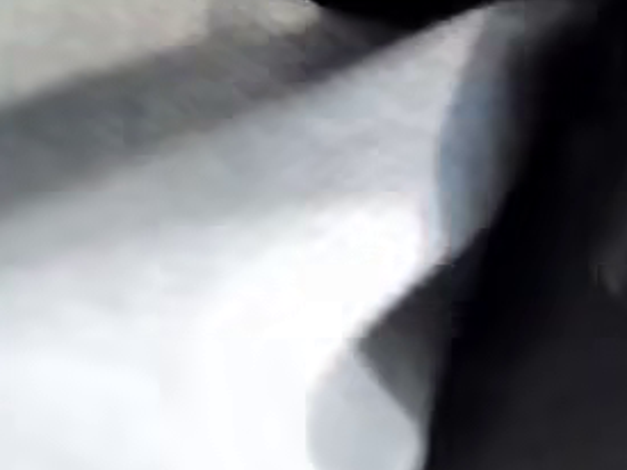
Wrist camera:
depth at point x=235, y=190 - 7 centimeters
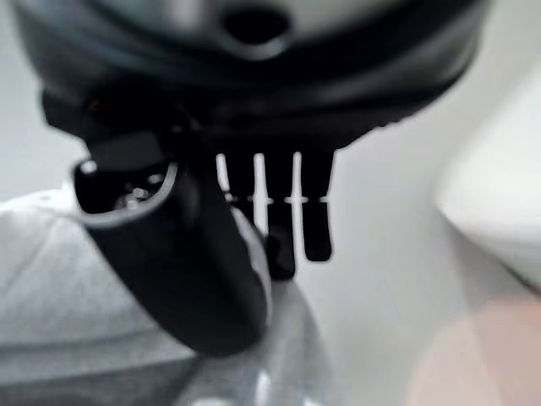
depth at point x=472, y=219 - 31 centimeters
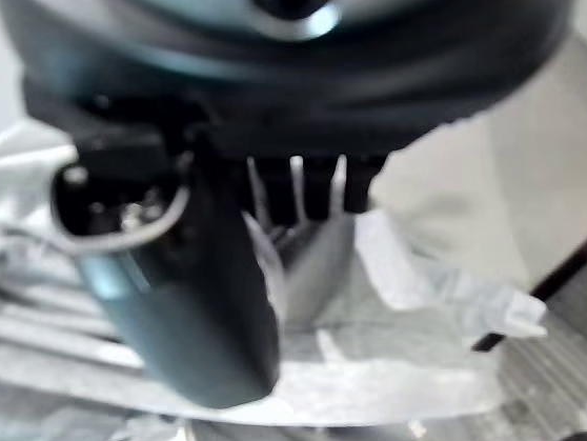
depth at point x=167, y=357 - 7 centimeters
